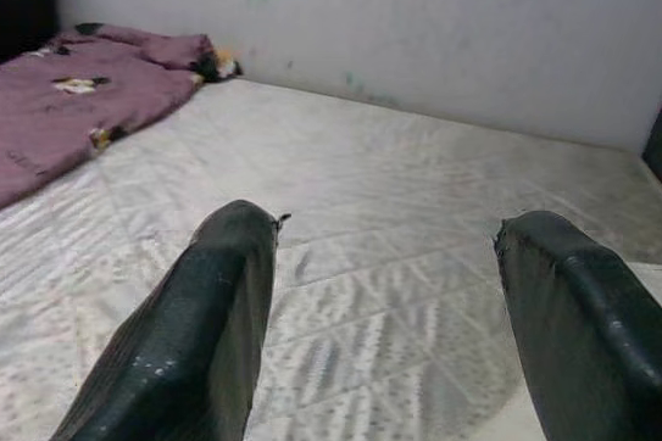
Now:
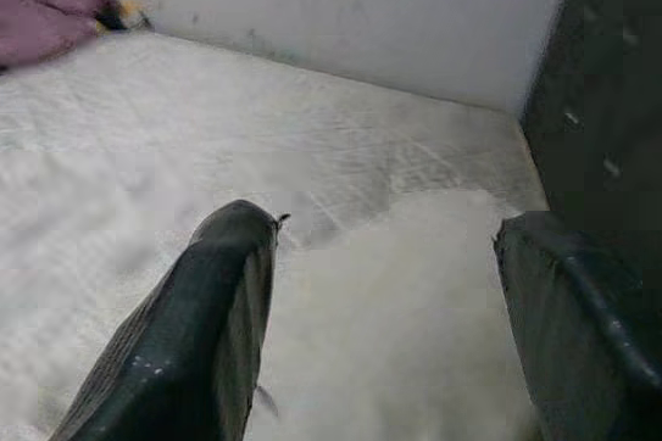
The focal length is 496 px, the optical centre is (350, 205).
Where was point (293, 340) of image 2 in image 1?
out of view
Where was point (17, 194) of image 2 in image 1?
hidden
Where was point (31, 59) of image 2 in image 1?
[145, 120]
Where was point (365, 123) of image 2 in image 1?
[491, 174]
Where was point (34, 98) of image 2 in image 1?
[160, 164]
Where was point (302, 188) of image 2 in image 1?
[460, 259]
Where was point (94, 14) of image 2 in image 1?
[194, 67]
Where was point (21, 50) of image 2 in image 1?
[136, 112]
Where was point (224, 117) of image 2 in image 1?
[350, 175]
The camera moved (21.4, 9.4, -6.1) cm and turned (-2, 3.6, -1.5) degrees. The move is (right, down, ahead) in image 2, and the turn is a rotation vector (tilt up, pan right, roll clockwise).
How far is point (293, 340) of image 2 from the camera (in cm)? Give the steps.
In image 1: out of view, so can't triangulate
Depth ≈ 39.5 cm
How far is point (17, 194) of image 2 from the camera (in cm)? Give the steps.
In image 1: hidden, so can't triangulate
Depth ≈ 74.1 cm
